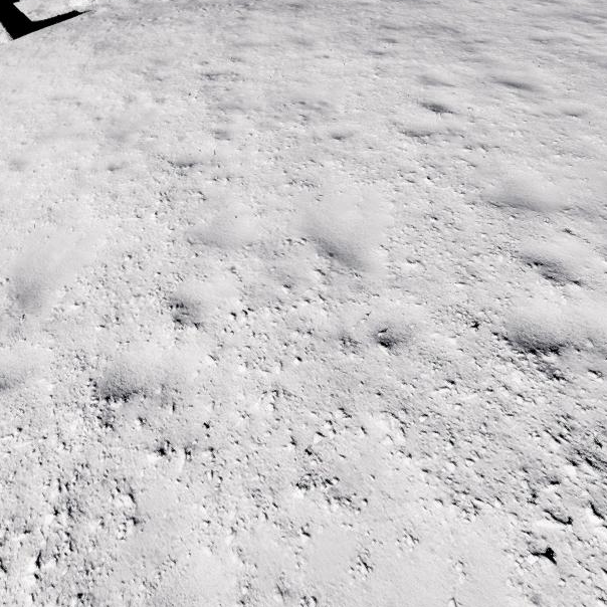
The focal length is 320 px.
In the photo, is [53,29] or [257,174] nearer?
[257,174]

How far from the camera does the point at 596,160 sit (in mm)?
4890

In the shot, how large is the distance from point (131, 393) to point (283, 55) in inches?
368

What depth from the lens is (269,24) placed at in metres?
10.5

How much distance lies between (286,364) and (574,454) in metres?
2.44

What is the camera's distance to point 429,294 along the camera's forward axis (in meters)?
3.56

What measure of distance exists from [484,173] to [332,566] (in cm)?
518

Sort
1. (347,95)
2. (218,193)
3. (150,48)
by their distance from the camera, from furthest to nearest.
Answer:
1. (150,48)
2. (347,95)
3. (218,193)

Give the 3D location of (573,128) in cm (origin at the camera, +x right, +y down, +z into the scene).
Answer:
(452, -294, 549)

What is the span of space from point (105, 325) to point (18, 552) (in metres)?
2.13

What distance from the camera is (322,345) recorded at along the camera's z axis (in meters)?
3.30

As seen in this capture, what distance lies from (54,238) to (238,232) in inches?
114

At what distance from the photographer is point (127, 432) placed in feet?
9.71

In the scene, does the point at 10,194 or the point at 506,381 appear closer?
the point at 506,381

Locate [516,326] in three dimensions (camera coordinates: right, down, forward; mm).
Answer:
(2120, 226, 3244)

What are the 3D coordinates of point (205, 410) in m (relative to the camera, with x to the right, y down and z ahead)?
(-0.93, 1.01, 3.01)

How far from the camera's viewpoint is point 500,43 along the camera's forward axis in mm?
8175

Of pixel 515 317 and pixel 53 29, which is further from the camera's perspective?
pixel 53 29

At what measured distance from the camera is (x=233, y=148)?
5886 millimetres

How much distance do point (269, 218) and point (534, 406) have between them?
3.71 metres

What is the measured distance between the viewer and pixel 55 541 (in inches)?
98.7

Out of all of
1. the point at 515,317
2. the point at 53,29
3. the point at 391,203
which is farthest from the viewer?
the point at 53,29

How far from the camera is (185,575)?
230 centimetres
